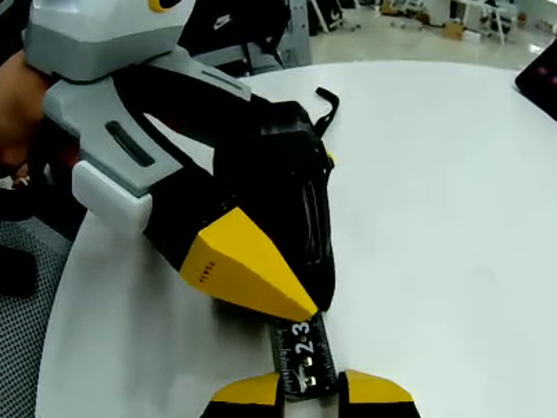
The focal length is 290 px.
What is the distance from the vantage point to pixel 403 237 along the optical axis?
169mm

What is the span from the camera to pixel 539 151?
19.7 cm

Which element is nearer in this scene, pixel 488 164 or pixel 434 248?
pixel 434 248

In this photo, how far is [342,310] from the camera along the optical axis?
14.7cm

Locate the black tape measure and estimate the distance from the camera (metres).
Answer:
(288, 173), 0.112 metres

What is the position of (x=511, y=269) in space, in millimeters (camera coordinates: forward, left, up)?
(132, -138, -34)

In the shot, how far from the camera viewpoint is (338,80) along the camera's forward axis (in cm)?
36.0

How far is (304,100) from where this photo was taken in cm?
33.7

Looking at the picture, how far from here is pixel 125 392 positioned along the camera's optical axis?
13.1 cm

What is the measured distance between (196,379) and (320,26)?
407.0cm

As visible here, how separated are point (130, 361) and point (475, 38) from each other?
431.8 cm

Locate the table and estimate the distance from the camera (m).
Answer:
(489,263), 0.139 m

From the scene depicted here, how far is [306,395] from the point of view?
0.107 m

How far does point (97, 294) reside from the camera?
0.187 m

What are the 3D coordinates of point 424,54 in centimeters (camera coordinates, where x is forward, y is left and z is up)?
(239.8, -141.0, 159.5)

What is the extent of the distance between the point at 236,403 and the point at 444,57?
10.534 ft

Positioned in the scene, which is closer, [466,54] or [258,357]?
[258,357]

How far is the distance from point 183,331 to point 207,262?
0.079 m

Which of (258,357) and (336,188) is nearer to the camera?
(258,357)
